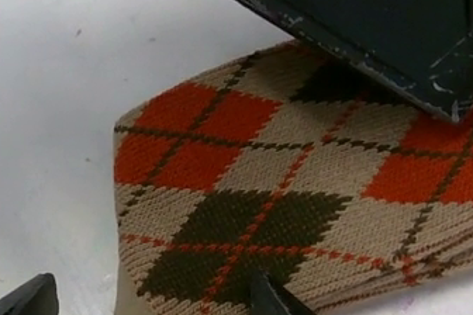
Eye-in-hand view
Input: Distance from the jaw tips to the tan argyle sock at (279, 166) along the approach axis? Tell me briefly.
Output: About 0.029 m along the axis.
Input: For alignment with the tan argyle sock, what lateral step should the arm take? Tell me briefly.
Output: Estimate: 0.035 m right.
